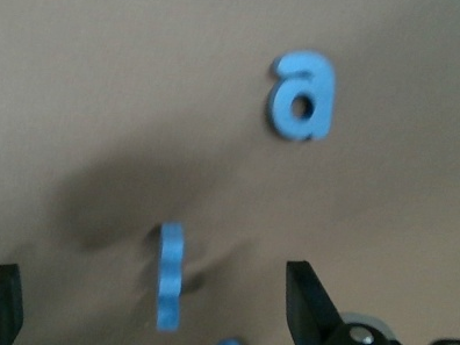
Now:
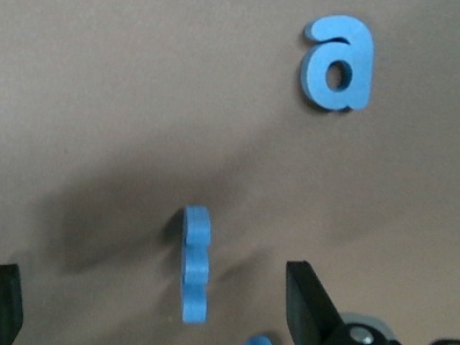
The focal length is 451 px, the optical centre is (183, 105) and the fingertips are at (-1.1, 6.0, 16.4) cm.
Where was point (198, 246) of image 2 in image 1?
[171, 262]
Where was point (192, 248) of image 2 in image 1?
[166, 263]
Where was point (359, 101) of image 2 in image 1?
[321, 130]
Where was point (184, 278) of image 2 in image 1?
[158, 290]
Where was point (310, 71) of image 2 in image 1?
[277, 103]
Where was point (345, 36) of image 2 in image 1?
[310, 70]
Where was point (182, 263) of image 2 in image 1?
[158, 277]
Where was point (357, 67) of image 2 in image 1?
[319, 99]
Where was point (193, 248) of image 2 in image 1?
[167, 263]
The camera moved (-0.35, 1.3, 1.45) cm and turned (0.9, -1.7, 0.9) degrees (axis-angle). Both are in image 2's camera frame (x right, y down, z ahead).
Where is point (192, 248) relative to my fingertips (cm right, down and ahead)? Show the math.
Match in image 1: (166, 263)
Lens distortion: small
Corrected for the turn = (166, 263) rotated by (-0.9, 1.7, -0.9) degrees = (182, 271)
Parallax in y = 271 - 248 = 23 px
Pixels from centre = 271 - 105 = 166 px
Depth = (focal length · move down - pixels from centre · move ahead) / parallax = (451 · 1.3 - 166 · 1.45) / 23 = (586.3 - 240.7) / 23 = 345.6 / 23 = 15.0 cm
Right of the camera = (x - centre x) · depth / focal length = (192 - 183) · 15.0 / 451 = 0.3 cm
Down from the camera = (y - centre y) · depth / focal length = (248 - 105) · 15.0 / 451 = 4.8 cm
Offset = (right, down, depth) - fingertips = (0.3, 4.8, 15.0) - (-1.1, 6.0, 16.4) = (1.4, -1.2, -1.4) cm
Between the fingers? maybe
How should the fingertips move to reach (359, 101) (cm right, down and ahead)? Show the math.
Match in image 1: (321, 130)
Lens distortion: small
Corrected for the turn = (321, 130) rotated by (-0.9, 1.7, -0.9) degrees = (336, 135)
Parallax in y = 135 - 101 = 34 px
Pixels from centre = 135 - 105 = 30 px
Depth = (focal length · move down - pixels from centre · move ahead) / parallax = (451 · 1.3 - 30 · 1.45) / 34 = (586.3 - 43.5) / 34 = 542.8 / 34 = 16.0 cm
Right of the camera = (x - centre x) · depth / focal length = (359 - 183) · 16.0 / 451 = 6.2 cm
Down from the camera = (y - centre y) · depth / focal length = (101 - 105) · 16.0 / 451 = -0.1 cm
Offset = (right, down, depth) - fingertips = (6.2, -0.1, 16.0) - (-1.1, 6.0, 16.4) = (7.3, -6.1, -0.4) cm
Between the fingers? no
